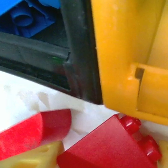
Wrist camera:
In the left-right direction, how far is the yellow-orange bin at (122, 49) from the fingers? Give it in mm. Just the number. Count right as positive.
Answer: 4
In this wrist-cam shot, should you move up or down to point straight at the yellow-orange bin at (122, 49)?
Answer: up
